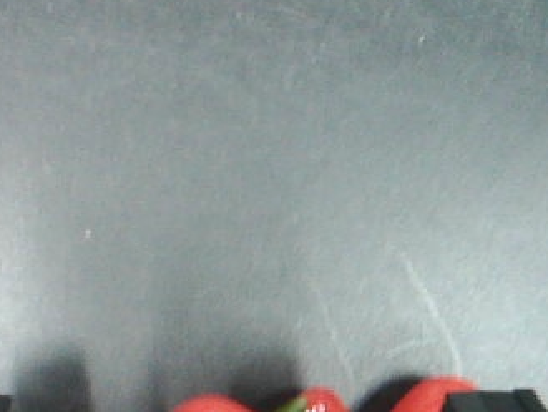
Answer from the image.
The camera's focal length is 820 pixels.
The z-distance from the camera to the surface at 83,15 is 17.2 cm.
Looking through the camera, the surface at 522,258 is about 17.9 cm away.
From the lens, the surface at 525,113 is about 18.5 cm away.
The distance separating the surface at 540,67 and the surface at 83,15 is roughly 10.1 cm.
